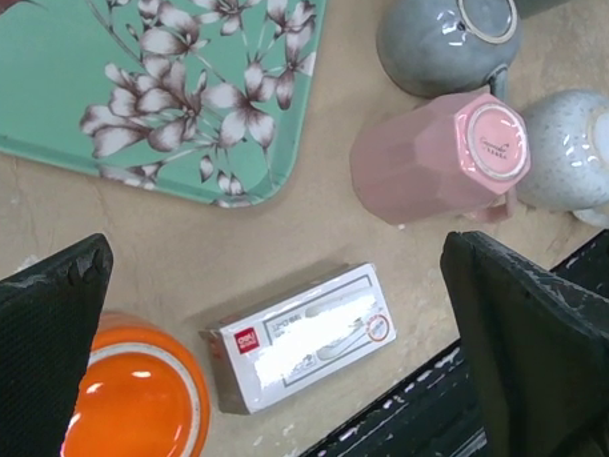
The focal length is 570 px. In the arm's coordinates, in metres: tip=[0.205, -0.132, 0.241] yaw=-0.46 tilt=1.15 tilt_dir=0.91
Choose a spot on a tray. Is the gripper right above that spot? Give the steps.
Tray: pixel (112, 61)
Where the gripper would land: (148, 280)
Offset right in the image ≈ -0.035 m
Offset up in the image ≈ 0.133 m
Image right, in the arm's axes = (cos(yaw), sin(yaw)) = (cos(-0.46), sin(-0.46)) = (0.896, -0.444)
Image up, in the arm's axes = (-sin(yaw), cos(yaw)) = (0.444, 0.896)
Move = offset right × image right + offset up × image up = -0.035 × (0.896, -0.444) + 0.133 × (0.444, 0.896) = (0.028, 0.135) m
Target = tip + move = (0.205, -0.132) + (0.028, 0.135) = (0.233, 0.003) m
Length of the move = √(0.028² + 0.135²) = 0.138 m
Lined up (within 0.02 m)? 0.138 ≥ 0.02, so no
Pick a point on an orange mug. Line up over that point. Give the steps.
Orange mug: pixel (139, 419)
Where the gripper would land: (148, 280)
Offset right in the image ≈ -0.011 m
Offset up in the image ≈ -0.064 m
Image right, in the arm's axes = (cos(yaw), sin(yaw)) = (cos(-0.46), sin(-0.46)) = (0.896, -0.444)
Image up, in the arm's axes = (-sin(yaw), cos(yaw)) = (0.444, 0.896)
Move = offset right × image right + offset up × image up = -0.011 × (0.896, -0.444) + (-0.064) × (0.444, 0.896) = (-0.038, -0.052) m
Target = tip + move = (0.205, -0.132) + (-0.038, -0.052) = (0.167, -0.184) m
Length of the move = √((-0.038)² + (-0.052)²) = 0.064 m
Lined up already (within 0.02 m)? 0.064 ≥ 0.02, so no
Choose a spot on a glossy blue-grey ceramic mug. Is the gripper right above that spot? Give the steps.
Glossy blue-grey ceramic mug: pixel (449, 32)
Where the gripper would land: (148, 280)
Offset right in the image ≈ 0.174 m
Offset up in the image ≈ 0.165 m
Image right, in the arm's axes = (cos(yaw), sin(yaw)) = (cos(-0.46), sin(-0.46)) = (0.896, -0.444)
Image up, in the arm's axes = (-sin(yaw), cos(yaw)) = (0.444, 0.896)
Move = offset right × image right + offset up × image up = 0.174 × (0.896, -0.444) + 0.165 × (0.444, 0.896) = (0.229, 0.071) m
Target = tip + move = (0.205, -0.132) + (0.229, 0.071) = (0.434, -0.061) m
Length of the move = √(0.229² + 0.071²) = 0.240 m
Lined up (within 0.02 m)? 0.240 ≥ 0.02, so no
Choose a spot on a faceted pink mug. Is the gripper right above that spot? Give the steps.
Faceted pink mug: pixel (437, 161)
Where the gripper would land: (148, 280)
Offset right in the image ≈ 0.151 m
Offset up in the image ≈ 0.070 m
Image right, in the arm's axes = (cos(yaw), sin(yaw)) = (cos(-0.46), sin(-0.46)) = (0.896, -0.444)
Image up, in the arm's axes = (-sin(yaw), cos(yaw)) = (0.444, 0.896)
Move = offset right × image right + offset up × image up = 0.151 × (0.896, -0.444) + 0.070 × (0.444, 0.896) = (0.166, -0.004) m
Target = tip + move = (0.205, -0.132) + (0.166, -0.004) = (0.371, -0.136) m
Length of the move = √(0.166² + (-0.004)²) = 0.166 m
Lined up (within 0.02 m)? 0.166 ≥ 0.02, so no
